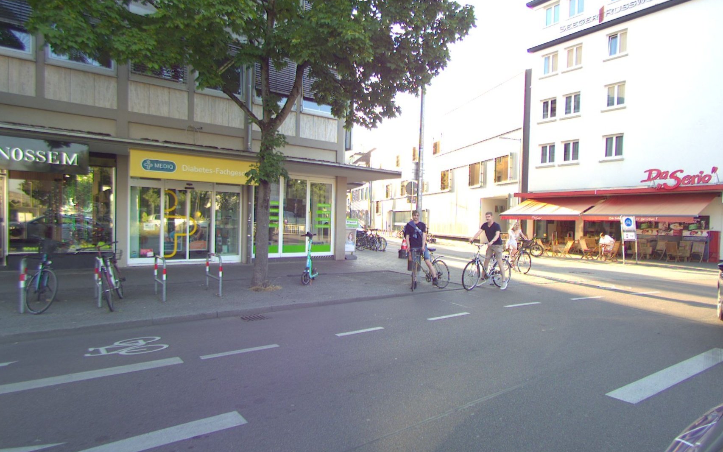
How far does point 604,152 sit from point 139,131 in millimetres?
24264

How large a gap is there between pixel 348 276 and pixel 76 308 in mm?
6549

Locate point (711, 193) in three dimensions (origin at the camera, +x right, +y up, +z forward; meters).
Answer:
(16.64, 1.50, 20.52)

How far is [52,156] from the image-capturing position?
361 inches

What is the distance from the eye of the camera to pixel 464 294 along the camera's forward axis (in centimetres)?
941

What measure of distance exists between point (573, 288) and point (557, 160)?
1897 cm

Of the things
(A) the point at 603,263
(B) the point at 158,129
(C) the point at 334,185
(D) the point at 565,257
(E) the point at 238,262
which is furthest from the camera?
(D) the point at 565,257

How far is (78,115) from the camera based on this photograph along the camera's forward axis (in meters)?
10.8

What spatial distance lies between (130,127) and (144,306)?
6557 millimetres

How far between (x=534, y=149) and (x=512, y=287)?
2062 cm

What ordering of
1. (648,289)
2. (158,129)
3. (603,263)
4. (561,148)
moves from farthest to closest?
(561,148) > (603,263) > (158,129) > (648,289)

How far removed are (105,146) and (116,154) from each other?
98cm

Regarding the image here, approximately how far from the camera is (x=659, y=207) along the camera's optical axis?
2043cm

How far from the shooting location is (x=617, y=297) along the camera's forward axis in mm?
9180

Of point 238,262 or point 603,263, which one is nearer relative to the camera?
point 238,262

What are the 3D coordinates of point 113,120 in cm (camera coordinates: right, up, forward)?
(-676, 275, 1131)

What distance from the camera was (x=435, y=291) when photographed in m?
9.84

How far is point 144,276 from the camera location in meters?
10.1

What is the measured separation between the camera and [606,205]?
22550 millimetres

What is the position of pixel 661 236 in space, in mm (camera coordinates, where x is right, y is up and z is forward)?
(15509, -546, 22223)

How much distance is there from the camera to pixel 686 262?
61.7 ft

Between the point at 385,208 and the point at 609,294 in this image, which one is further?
the point at 385,208
